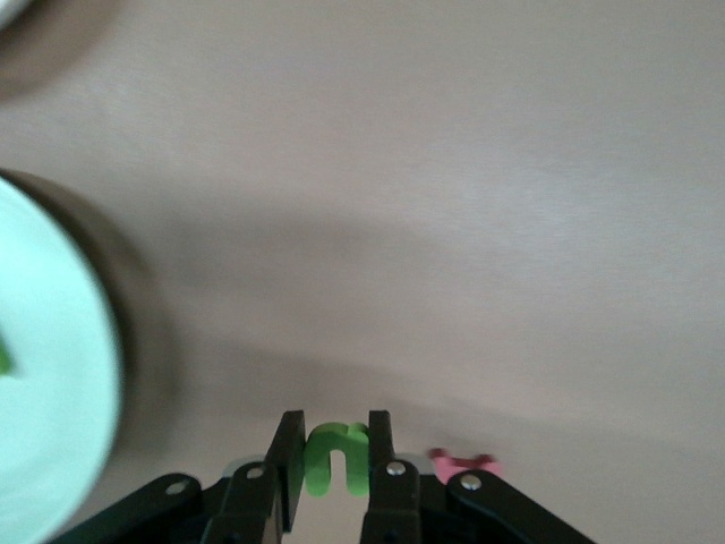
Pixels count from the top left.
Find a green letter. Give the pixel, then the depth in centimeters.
[329, 438], 15.0 cm
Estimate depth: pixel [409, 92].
19.6 cm
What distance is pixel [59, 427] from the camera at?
20.6 cm
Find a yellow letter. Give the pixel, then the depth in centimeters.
not in this picture
